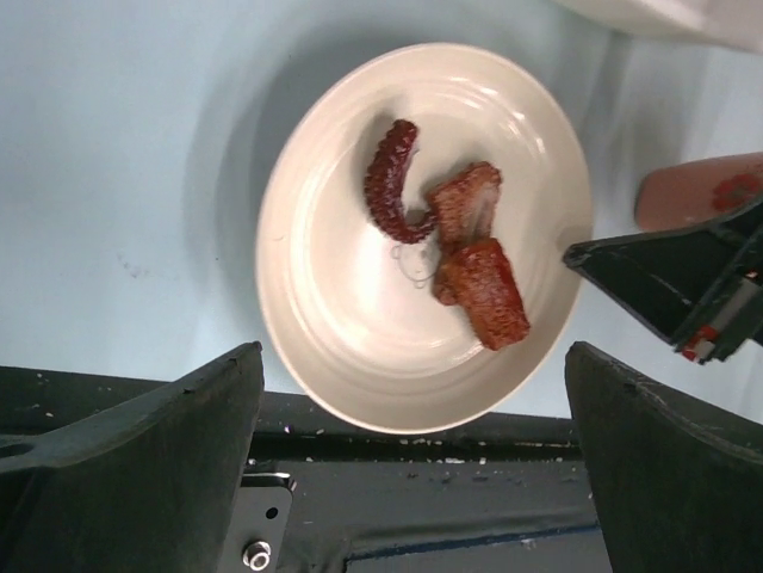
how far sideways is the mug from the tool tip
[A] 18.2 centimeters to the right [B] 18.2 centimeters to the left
[A] 18.2 centimeters to the right
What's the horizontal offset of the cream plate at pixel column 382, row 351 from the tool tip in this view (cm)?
1.8 centimeters to the left
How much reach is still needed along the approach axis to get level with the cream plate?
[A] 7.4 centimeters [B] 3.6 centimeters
[A] 7.4 centimeters
